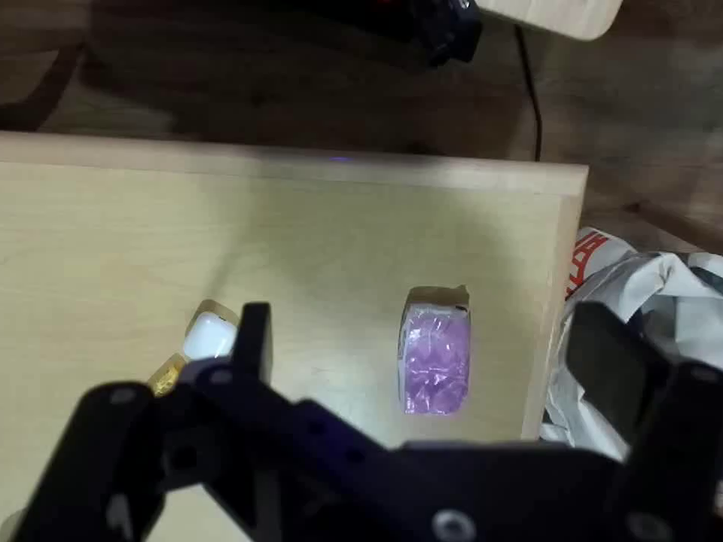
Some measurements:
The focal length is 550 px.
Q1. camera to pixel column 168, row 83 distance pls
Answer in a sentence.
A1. The camera is separated from pixel column 168, row 83 by 1174 mm.

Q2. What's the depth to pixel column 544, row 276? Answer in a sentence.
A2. The distance from the camera to pixel column 544, row 276 is 535 mm.

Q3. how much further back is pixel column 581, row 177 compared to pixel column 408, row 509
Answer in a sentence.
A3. Subtracting the depth of pixel column 408, row 509 from that of pixel column 581, row 177 gives 436 mm.

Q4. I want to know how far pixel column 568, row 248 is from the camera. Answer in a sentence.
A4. Seen from the camera, pixel column 568, row 248 lies at a depth of 528 mm.

